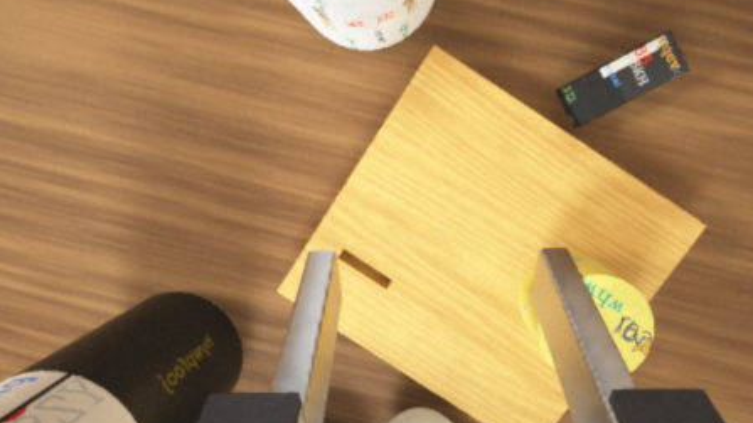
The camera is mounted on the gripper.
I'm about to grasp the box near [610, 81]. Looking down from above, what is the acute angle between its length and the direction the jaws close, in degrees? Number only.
27

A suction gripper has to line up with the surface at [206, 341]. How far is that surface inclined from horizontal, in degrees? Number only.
90

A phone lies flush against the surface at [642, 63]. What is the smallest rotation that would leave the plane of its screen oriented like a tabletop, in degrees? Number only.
0

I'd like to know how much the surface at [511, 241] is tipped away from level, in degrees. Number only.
0

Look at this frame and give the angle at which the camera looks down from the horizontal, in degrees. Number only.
79

